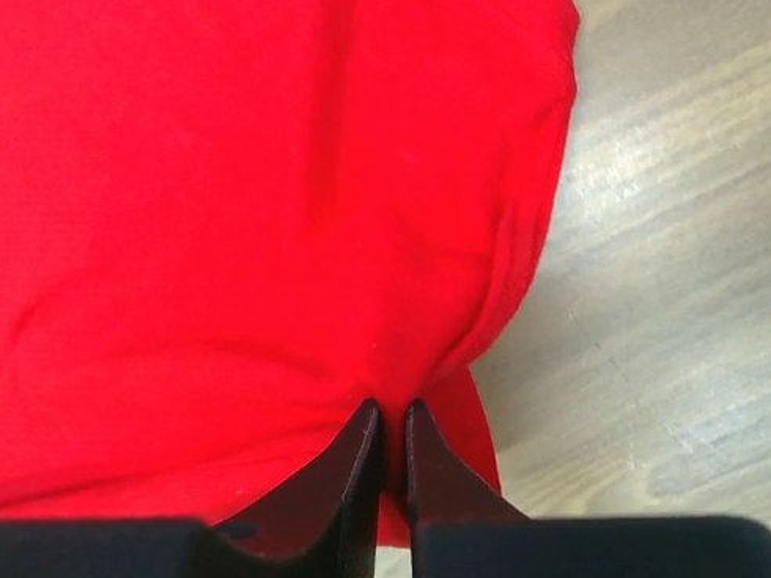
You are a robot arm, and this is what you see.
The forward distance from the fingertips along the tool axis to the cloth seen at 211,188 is 11 cm.
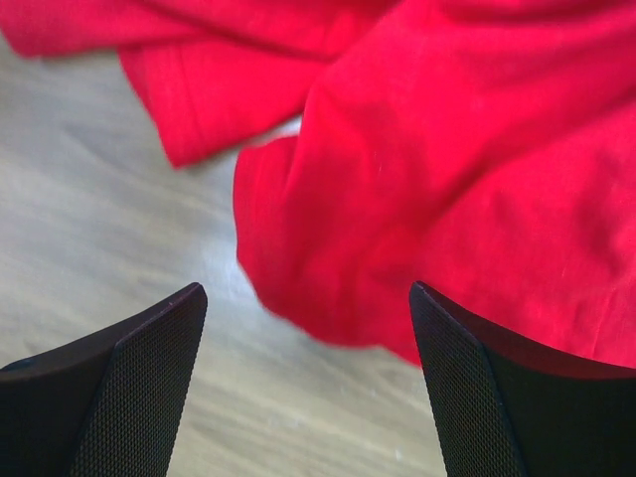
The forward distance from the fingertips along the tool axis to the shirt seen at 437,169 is 4 cm.
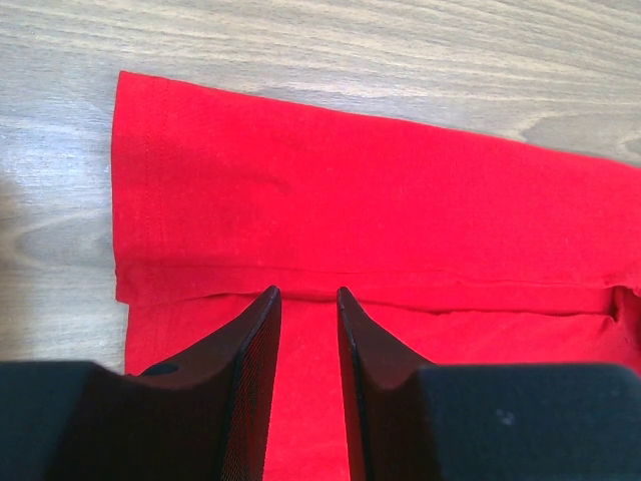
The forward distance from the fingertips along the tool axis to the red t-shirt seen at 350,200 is 8 cm.
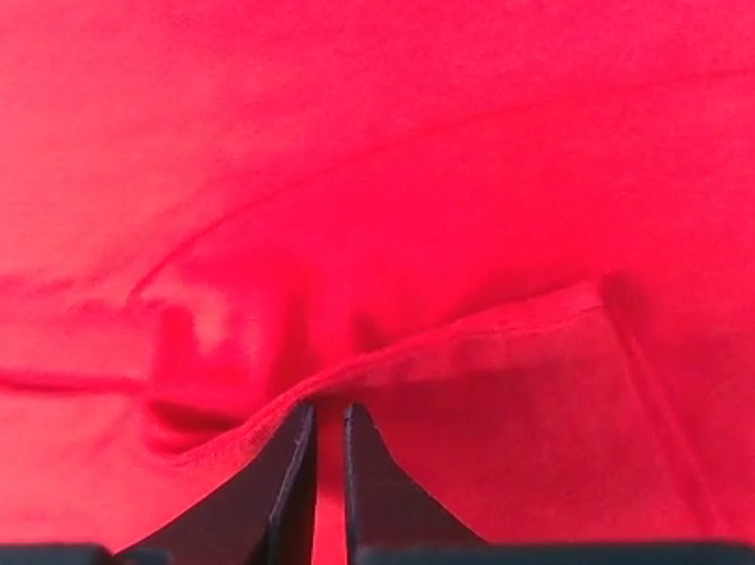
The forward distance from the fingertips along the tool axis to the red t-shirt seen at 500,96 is 5 cm.
